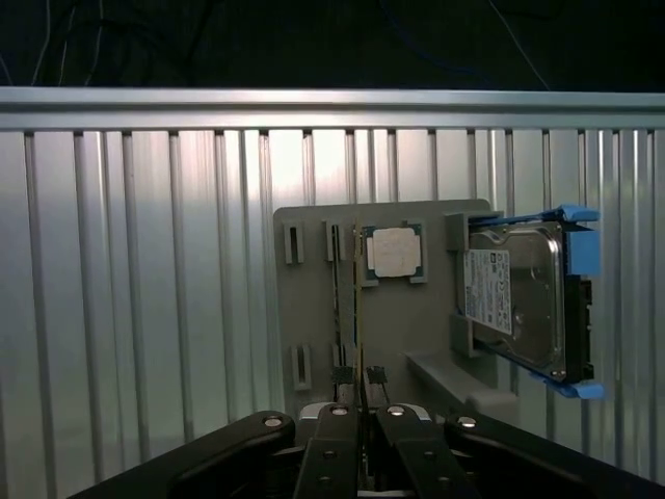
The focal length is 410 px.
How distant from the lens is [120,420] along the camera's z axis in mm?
360

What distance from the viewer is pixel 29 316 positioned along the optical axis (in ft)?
1.15

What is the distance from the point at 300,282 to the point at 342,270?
3.9 centimetres

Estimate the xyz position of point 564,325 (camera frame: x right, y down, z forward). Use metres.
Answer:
(0.142, 0.043, 0.247)

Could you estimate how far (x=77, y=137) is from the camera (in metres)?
0.35

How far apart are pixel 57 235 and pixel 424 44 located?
1232 millimetres

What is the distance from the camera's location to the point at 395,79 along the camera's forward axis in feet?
4.10

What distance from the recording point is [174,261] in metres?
0.36

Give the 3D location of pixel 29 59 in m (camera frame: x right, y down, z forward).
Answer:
(-0.842, -0.543, 1.129)

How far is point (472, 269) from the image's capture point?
0.35 meters

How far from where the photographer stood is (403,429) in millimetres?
98

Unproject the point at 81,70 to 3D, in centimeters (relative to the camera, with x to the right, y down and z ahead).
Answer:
(-70.5, -52.0, 114.2)

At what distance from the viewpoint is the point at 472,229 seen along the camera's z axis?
35.0 cm

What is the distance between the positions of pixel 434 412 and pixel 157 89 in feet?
1.27

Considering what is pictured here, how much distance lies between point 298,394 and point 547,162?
1.093 ft

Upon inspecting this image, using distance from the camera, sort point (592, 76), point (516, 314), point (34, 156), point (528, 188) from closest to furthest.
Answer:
point (516, 314), point (34, 156), point (528, 188), point (592, 76)

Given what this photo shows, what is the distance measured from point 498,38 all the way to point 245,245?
4.282 ft

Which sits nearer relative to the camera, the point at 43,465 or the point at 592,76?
the point at 43,465

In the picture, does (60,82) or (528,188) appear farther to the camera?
(60,82)

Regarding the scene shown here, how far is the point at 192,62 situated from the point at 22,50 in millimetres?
464

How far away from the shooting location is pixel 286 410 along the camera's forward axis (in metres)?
0.37

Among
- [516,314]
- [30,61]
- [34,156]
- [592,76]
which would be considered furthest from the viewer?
[592,76]

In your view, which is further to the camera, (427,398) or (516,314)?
(427,398)
